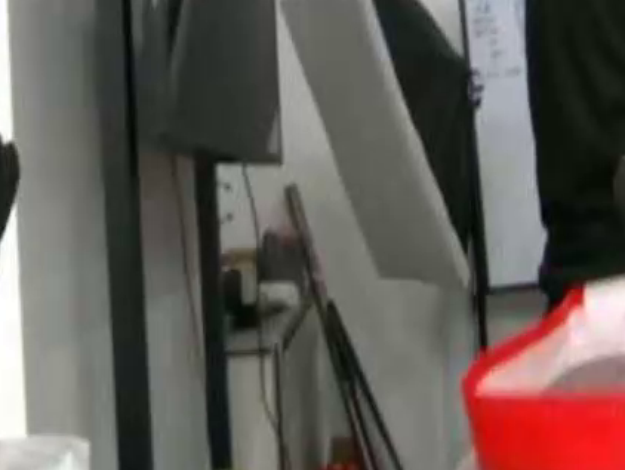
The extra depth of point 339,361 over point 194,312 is four feet.
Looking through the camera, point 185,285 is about four feet away.
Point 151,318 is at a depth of four feet.
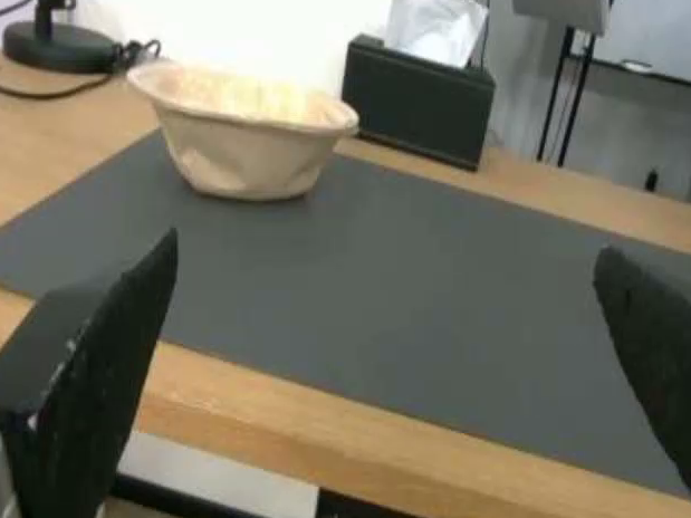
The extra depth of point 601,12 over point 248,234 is four feet.
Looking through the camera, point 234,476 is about four feet away.
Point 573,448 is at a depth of one foot.
